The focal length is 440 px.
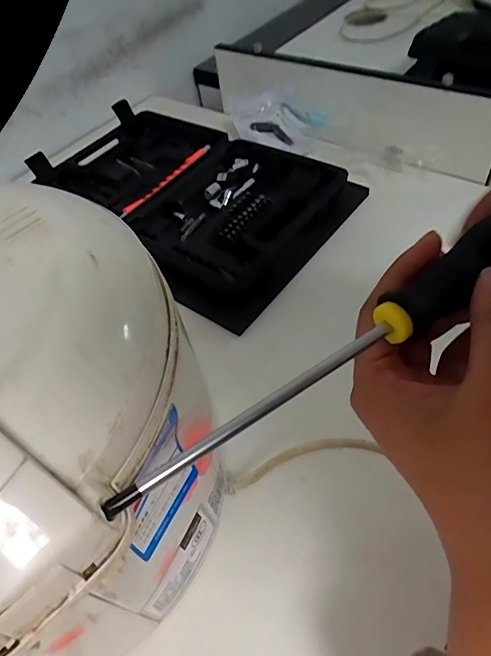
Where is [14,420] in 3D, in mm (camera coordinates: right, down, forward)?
(-72, 29, 139)

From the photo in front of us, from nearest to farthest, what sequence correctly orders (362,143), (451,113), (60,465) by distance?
(60,465), (451,113), (362,143)

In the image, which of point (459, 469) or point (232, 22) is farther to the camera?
point (232, 22)

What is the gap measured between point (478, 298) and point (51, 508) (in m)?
0.163

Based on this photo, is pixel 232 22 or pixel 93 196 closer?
pixel 93 196

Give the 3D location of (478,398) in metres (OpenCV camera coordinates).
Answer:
(0.079, 0.024, 0.152)

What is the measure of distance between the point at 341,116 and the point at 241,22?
26.65 inches

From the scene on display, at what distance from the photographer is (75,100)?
2.145ft

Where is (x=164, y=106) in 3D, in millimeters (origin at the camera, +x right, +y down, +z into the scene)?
(-134, -367, 737)

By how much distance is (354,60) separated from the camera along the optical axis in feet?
2.758

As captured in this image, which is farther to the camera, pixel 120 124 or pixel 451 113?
pixel 120 124

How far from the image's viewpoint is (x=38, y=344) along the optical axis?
0.498ft

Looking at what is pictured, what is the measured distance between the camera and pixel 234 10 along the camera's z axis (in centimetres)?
101.7

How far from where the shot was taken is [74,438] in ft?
0.475

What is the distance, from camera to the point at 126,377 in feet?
0.528

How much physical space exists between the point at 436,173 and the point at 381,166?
2.50 inches

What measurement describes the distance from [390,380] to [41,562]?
0.134 meters

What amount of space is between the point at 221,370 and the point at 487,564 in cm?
27.0

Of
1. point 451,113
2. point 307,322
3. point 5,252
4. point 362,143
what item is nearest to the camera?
point 5,252

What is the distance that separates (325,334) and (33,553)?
316 mm

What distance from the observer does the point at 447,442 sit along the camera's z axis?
154mm

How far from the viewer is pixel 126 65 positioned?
2.302 ft

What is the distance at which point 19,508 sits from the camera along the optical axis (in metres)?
0.124
